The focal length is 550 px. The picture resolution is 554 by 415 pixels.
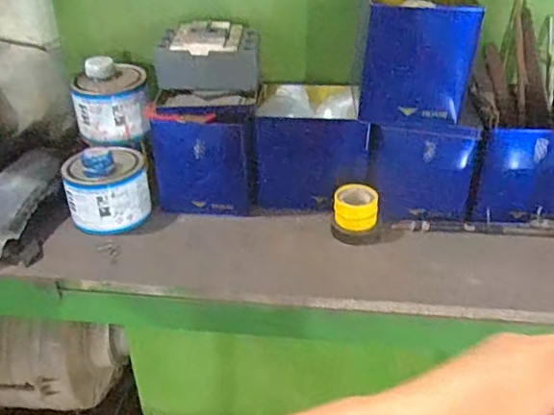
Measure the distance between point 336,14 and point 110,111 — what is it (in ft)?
1.19

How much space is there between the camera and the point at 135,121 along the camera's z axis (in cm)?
82.0

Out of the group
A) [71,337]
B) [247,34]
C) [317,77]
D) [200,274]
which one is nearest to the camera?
[200,274]

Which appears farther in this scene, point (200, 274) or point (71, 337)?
point (71, 337)

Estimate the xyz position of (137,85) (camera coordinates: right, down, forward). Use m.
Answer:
(-0.208, -0.180, 0.822)

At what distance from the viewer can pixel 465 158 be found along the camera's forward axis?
728 millimetres

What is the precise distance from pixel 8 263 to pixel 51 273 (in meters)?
0.06

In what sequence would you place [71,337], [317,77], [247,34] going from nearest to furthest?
[247,34] < [317,77] < [71,337]

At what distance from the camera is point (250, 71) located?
2.477 feet

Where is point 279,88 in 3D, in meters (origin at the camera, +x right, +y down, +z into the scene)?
(0.004, -0.187, 0.872)

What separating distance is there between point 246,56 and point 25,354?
88.5cm

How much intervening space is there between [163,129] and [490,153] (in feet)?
1.42

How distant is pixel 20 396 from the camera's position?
1.26 m

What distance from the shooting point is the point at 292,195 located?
0.80 meters

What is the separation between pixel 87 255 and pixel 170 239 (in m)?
0.11

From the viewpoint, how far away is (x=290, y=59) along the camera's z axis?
0.86m

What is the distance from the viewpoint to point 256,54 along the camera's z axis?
2.475ft

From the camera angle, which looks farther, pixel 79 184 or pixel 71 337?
pixel 71 337

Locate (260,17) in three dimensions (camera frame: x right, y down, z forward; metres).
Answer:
(-0.026, -0.289, 0.845)

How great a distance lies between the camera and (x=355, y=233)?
75.0cm

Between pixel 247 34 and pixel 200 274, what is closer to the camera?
pixel 200 274

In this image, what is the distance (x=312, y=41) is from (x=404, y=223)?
308mm

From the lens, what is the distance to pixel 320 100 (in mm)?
835
